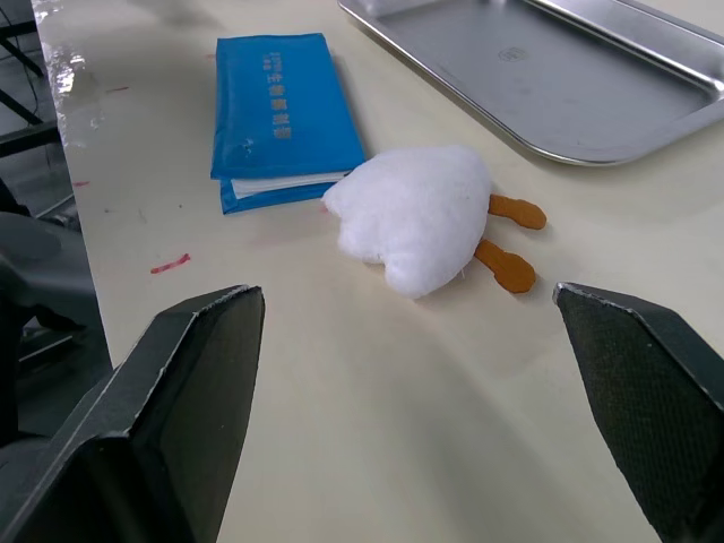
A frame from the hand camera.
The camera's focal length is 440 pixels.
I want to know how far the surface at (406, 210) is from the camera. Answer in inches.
7.8 in
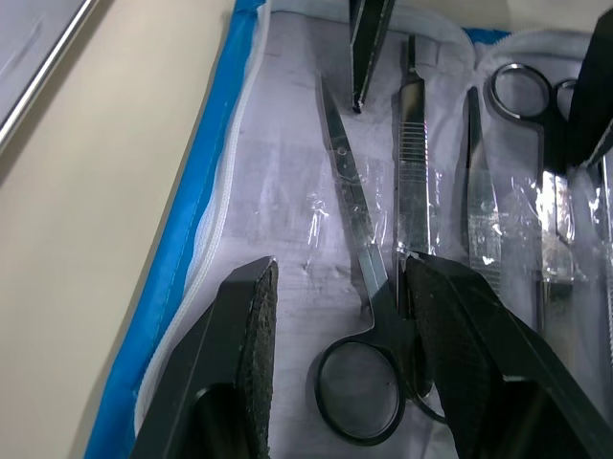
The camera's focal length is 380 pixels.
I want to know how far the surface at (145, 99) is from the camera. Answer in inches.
5.3 in
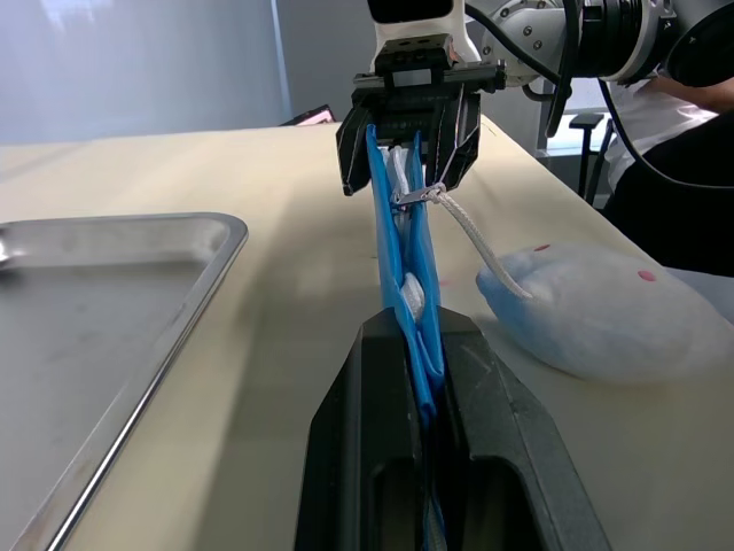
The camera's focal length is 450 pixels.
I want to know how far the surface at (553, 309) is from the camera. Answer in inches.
6.4 in
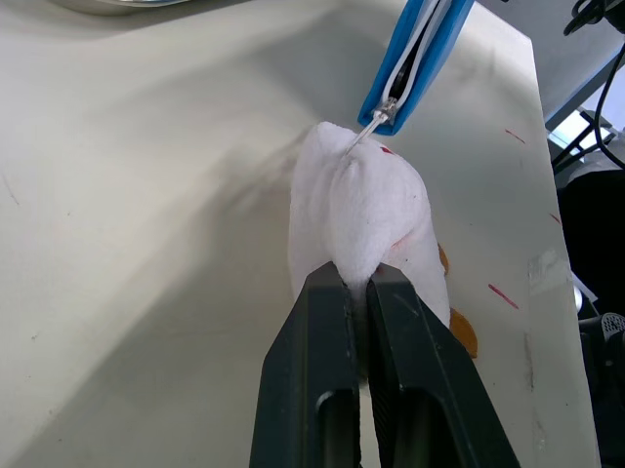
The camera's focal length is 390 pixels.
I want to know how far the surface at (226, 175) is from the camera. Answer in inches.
5.6 in
